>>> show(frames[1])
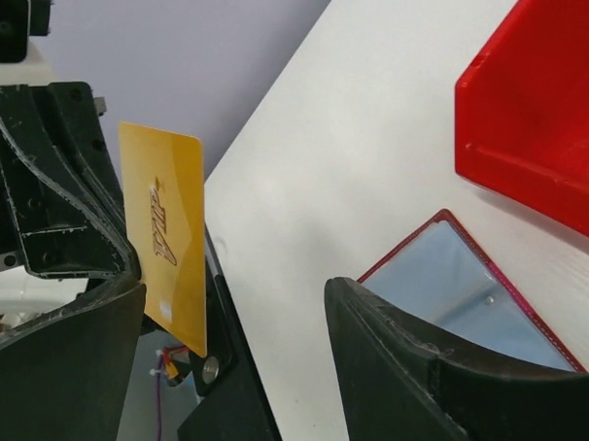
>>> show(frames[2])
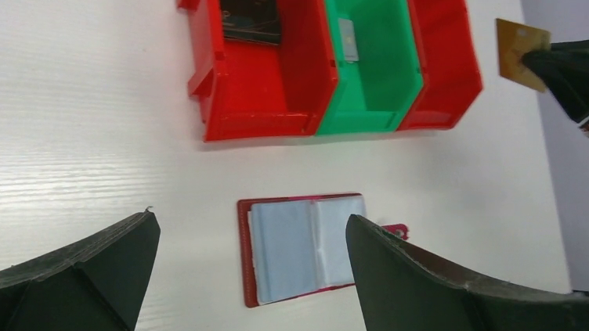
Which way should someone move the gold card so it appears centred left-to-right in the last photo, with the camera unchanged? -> Left
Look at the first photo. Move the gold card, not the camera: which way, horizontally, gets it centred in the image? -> Right
